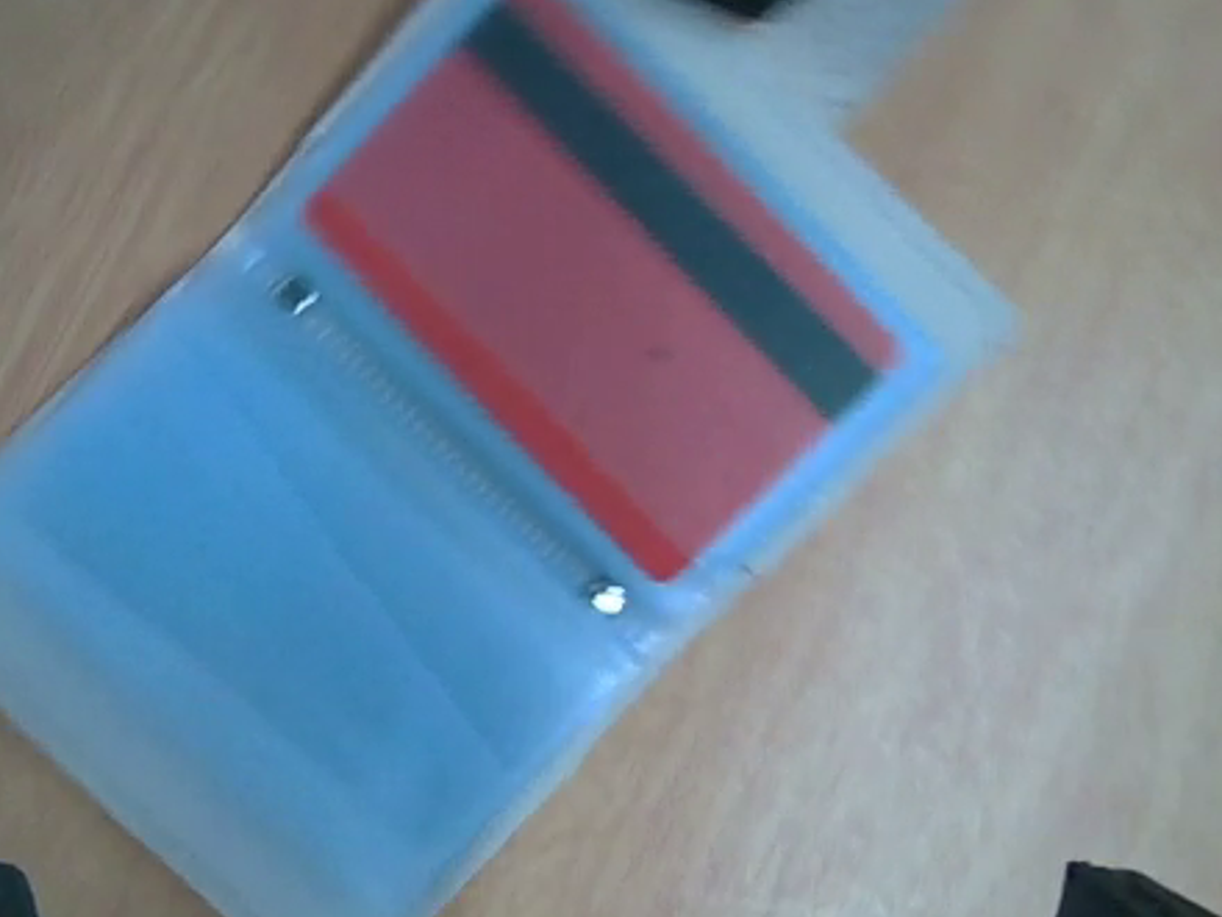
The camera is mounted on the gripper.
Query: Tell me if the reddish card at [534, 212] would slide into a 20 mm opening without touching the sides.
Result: No
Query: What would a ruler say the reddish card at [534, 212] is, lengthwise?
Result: 91 mm
